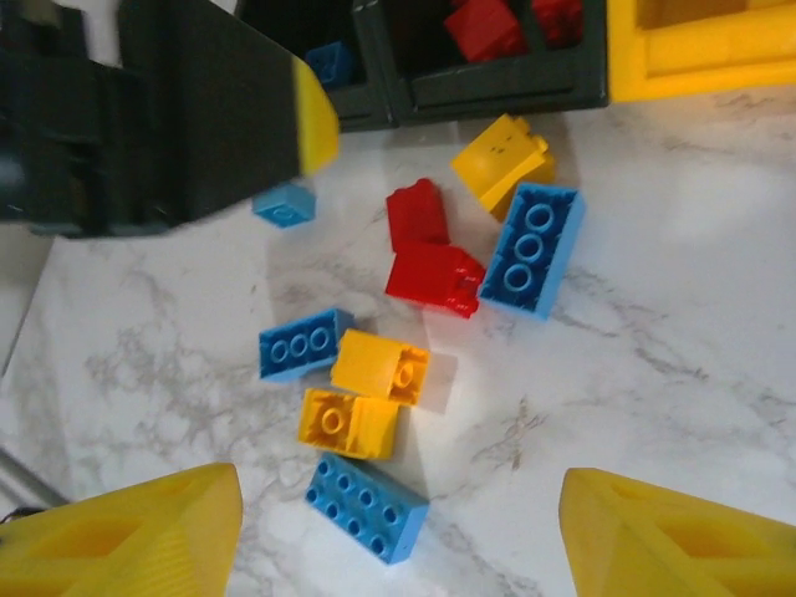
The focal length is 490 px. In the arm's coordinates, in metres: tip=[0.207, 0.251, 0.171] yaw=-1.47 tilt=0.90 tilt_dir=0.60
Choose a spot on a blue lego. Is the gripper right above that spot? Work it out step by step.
Blue lego: at (526, 270)
Spot straight below the gripper: (582, 481)
Error right in the image ~ -0.010 m
Error up in the image ~ 0.097 m
Image right, in the arm's axes = (cos(yaw), sin(yaw)) = (cos(-1.47), sin(-1.47)) = (0.101, -0.995)
Image up, in the arm's axes = (-sin(yaw), cos(yaw)) = (0.995, 0.101)
Move = error right * image right + error up * image up = -0.010 * (0.101, -0.995) + 0.097 * (0.995, 0.101) = (0.096, 0.020) m
New position = tip + move = (0.207, 0.251) + (0.096, 0.020) = (0.303, 0.271) m
Length of the move = sqrt(0.096**2 + 0.020**2) = 0.098 m
Lined up (within 0.02 m)? 0.098 >= 0.02, so no
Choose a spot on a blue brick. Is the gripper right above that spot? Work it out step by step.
Blue brick: at (371, 506)
Spot straight below the gripper: (582, 481)
Error right in the image ~ -0.098 m
Error up in the image ~ -0.013 m
Image right, in the arm's axes = (cos(yaw), sin(yaw)) = (cos(-1.47), sin(-1.47)) = (0.101, -0.995)
Image up, in the arm's axes = (-sin(yaw), cos(yaw)) = (0.995, 0.101)
Move = error right * image right + error up * image up = -0.098 * (0.101, -0.995) + (-0.013) * (0.995, 0.101) = (-0.023, 0.096) m
New position = tip + move = (0.207, 0.251) + (-0.023, 0.096) = (0.184, 0.347) m
Length of the move = sqrt((-0.023)**2 + 0.096**2) = 0.099 m
Lined up (within 0.02 m)? 0.099 >= 0.02, so no
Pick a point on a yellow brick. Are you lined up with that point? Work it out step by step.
Yellow brick: at (379, 367)
Spot straight below the gripper: (582, 481)
Error right in the image ~ -0.088 m
Error up in the image ~ 0.054 m
Image right, in the arm's axes = (cos(yaw), sin(yaw)) = (cos(-1.47), sin(-1.47)) = (0.101, -0.995)
Image up, in the arm's axes = (-sin(yaw), cos(yaw)) = (0.995, 0.101)
Move = error right * image right + error up * image up = -0.088 * (0.101, -0.995) + 0.054 * (0.995, 0.101) = (0.045, 0.093) m
New position = tip + move = (0.207, 0.251) + (0.045, 0.093) = (0.252, 0.344) m
Length of the move = sqrt(0.045**2 + 0.093**2) = 0.103 m
Lined up (within 0.02 m)? 0.103 >= 0.02, so no
